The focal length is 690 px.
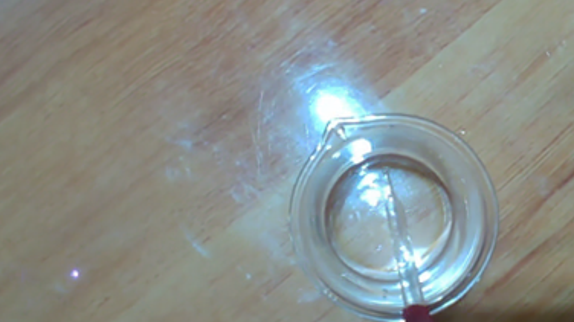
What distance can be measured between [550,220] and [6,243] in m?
0.262

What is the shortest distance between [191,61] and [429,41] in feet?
0.376

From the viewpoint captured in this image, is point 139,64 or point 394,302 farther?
point 139,64

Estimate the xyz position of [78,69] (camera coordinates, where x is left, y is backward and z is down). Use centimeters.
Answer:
(10.2, -34.9, -4.5)

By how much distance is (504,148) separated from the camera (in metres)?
0.320

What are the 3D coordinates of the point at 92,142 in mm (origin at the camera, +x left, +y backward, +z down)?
(95, -344, -9)

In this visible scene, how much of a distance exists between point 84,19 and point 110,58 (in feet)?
0.078

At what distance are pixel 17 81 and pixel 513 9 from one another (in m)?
0.242

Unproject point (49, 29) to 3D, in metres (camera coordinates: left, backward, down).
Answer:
(0.117, -0.352, -0.064)

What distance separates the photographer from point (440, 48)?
327 mm

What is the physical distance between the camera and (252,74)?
1.107ft

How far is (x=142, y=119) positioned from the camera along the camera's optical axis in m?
0.342

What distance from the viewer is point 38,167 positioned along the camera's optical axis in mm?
347

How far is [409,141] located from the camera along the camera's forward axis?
32.5 cm

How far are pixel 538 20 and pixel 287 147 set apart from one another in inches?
5.14

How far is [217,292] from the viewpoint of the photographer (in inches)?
13.00

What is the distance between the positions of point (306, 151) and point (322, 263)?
5.4 cm

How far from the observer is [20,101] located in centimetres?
35.1

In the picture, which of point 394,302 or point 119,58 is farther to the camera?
point 119,58

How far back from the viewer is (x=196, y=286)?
332 millimetres
